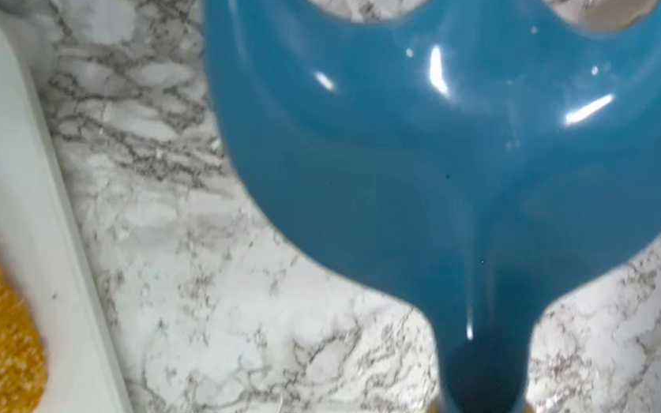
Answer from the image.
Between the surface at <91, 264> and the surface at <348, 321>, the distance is 11.2 cm.
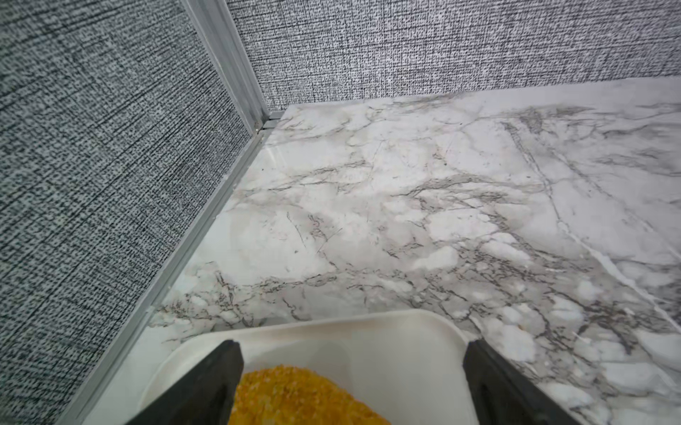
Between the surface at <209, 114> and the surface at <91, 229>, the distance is 21.8 cm.
